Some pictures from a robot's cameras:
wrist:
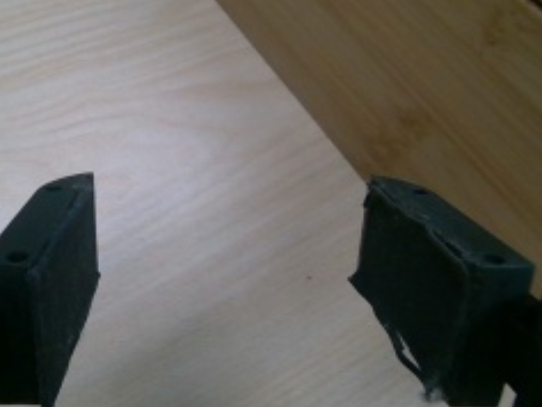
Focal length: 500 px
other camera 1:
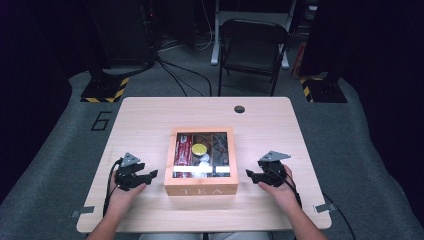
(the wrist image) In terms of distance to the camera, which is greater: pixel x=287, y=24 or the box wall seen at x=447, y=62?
pixel x=287, y=24

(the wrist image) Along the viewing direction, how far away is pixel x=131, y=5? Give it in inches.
around 7.2 in

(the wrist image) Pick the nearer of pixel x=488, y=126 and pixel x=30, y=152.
pixel x=488, y=126

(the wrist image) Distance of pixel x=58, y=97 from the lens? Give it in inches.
around 6.2 in

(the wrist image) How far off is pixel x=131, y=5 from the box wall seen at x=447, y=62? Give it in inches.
around 4.7 in

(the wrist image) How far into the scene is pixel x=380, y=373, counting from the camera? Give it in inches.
around 5.4 in

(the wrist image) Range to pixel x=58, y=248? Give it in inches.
around 2.8 in

